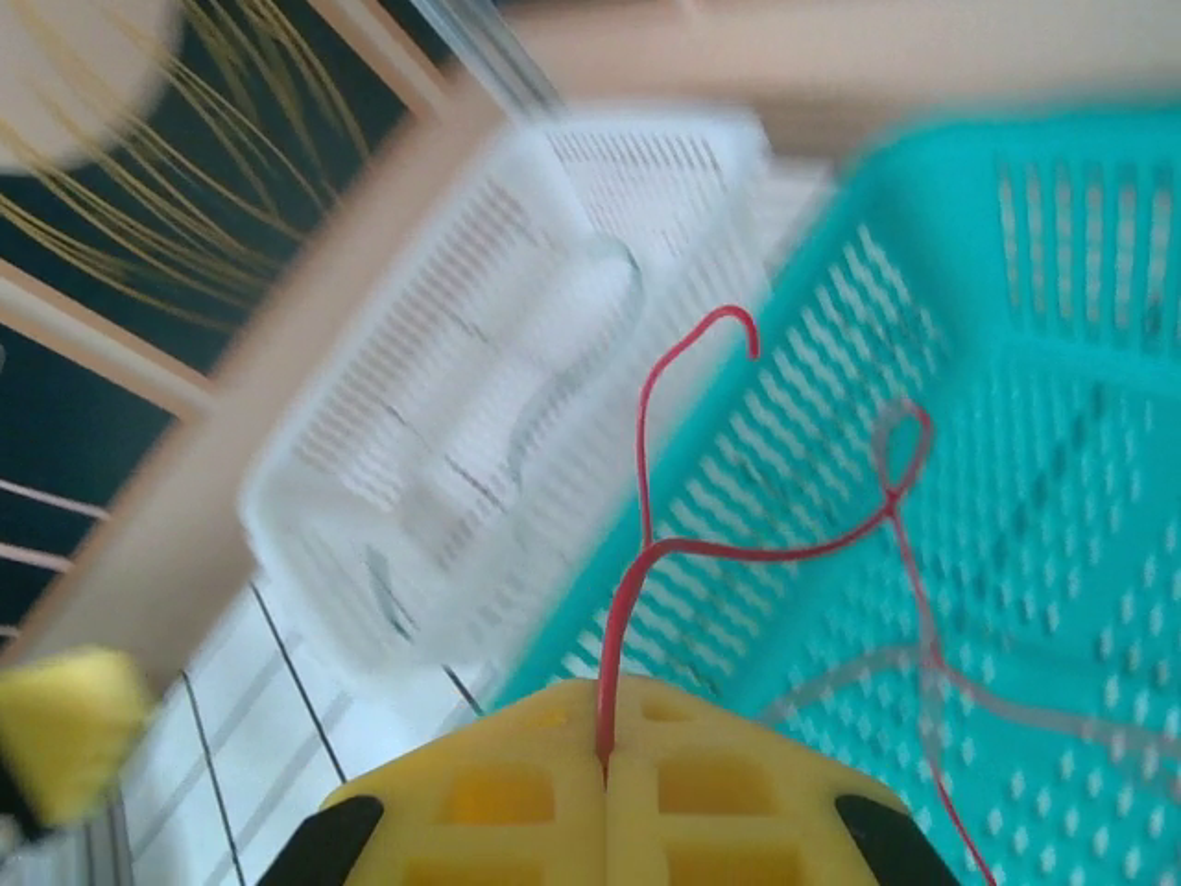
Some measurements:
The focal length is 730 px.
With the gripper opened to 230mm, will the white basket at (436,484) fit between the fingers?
Nope.
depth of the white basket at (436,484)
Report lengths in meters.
About 0.545m.
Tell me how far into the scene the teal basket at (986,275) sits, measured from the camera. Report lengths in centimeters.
About 31.6cm.
